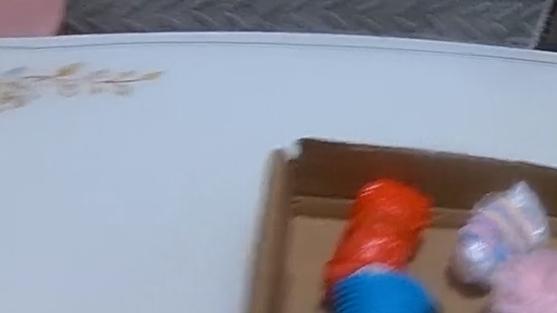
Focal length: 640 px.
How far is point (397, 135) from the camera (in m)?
0.408
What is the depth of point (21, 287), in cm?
30.1
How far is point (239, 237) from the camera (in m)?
0.336
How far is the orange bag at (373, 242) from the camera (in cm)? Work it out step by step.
Actual span ≈ 3.3 cm
Edge pixels: (344, 230), (410, 258)
Span in the image = sqrt((410 - 344)^2 + (258 - 230)^2) = 72 px
Distance = focal length * actual span / span in the image = 640 * 3.3 / 72 = 29.3 cm
